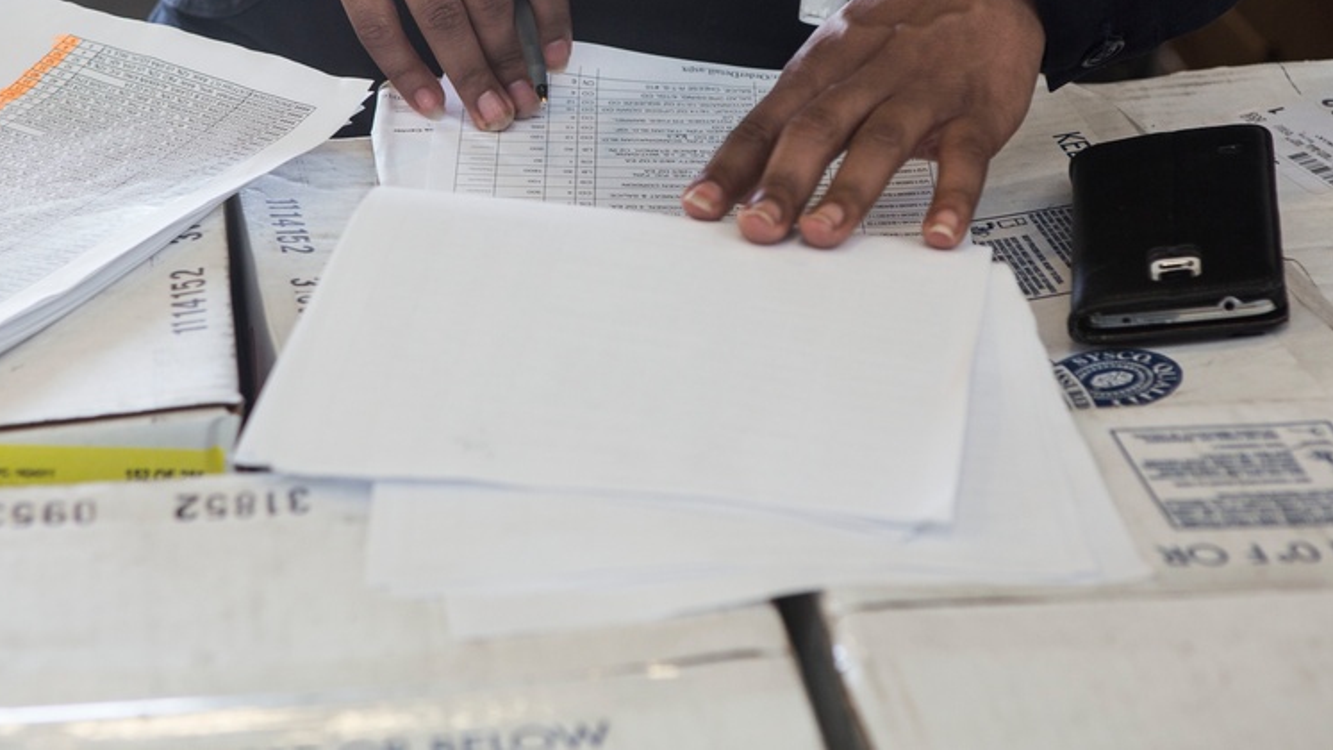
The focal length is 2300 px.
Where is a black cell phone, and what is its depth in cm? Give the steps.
Pixel: (1176, 236)
Edges: (1071, 334), (1271, 149)
Apparent span = sqrt((1271 - 1071)**2 + (334 - 149)**2) = 272 px
Real span ~ 9.8 cm
Distance = focal length * real span / apparent span = 2300 * 9.8 / 272 = 82.9 cm
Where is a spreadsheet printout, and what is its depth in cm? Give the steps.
Pixel: (604, 140)
Edges: (373, 134), (930, 166)
Apparent span = sqrt((930 - 373)**2 + (166 - 134)**2) = 558 px
Real span ~ 22.5 cm
Distance = focal length * real span / apparent span = 2300 * 22.5 / 558 = 92.7 cm
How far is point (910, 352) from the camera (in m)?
0.776
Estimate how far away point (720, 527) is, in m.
0.711
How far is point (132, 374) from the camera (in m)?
0.788
